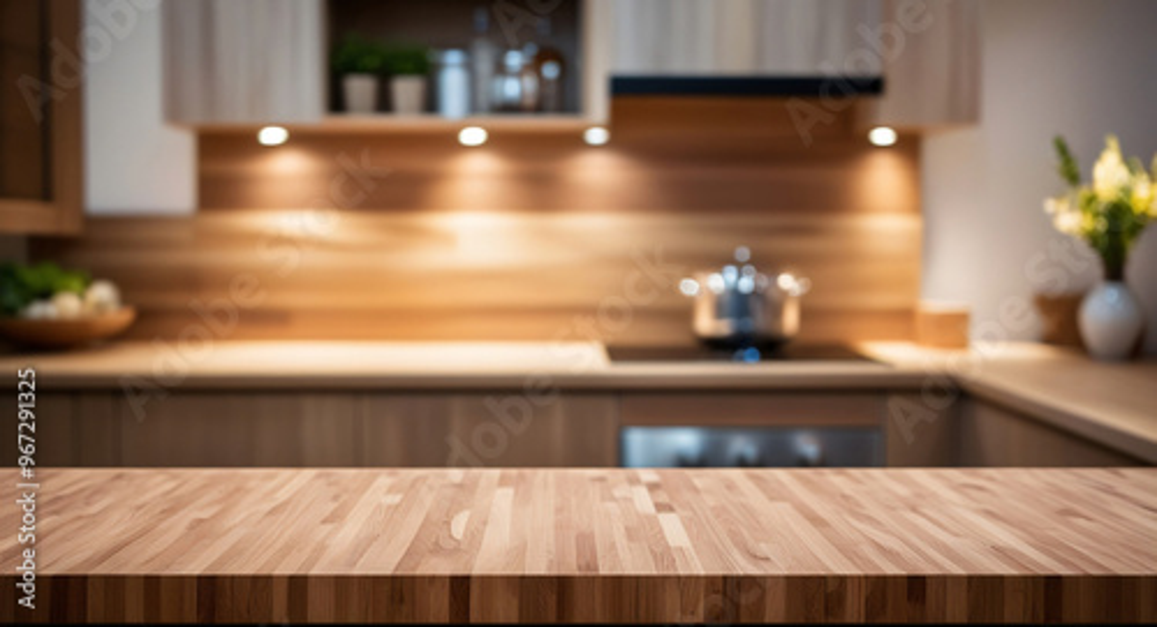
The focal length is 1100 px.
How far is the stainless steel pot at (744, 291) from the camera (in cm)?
280.9
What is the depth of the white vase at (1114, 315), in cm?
276.0
